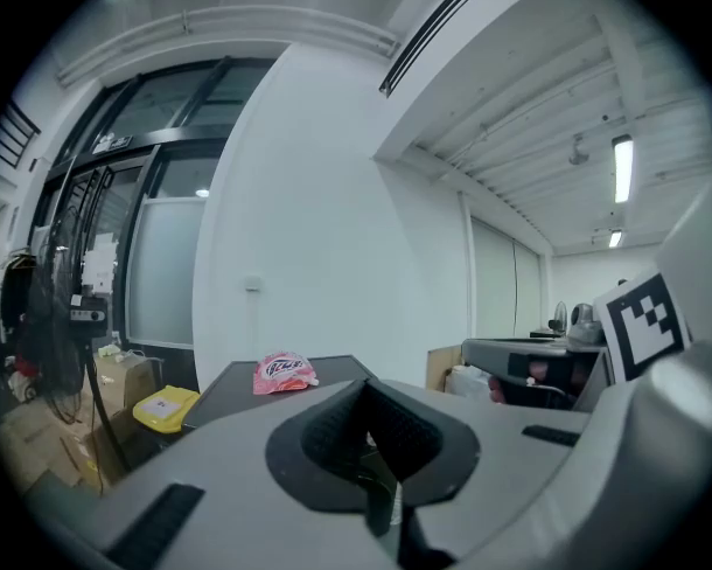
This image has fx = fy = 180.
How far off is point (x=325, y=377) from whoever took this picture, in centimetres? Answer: 61.4
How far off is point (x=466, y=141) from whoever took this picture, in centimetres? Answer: 122.1
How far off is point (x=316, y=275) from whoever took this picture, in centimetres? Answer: 111.4
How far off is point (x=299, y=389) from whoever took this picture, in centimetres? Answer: 51.0
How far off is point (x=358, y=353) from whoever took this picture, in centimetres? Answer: 116.4
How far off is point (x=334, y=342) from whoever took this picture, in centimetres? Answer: 111.5
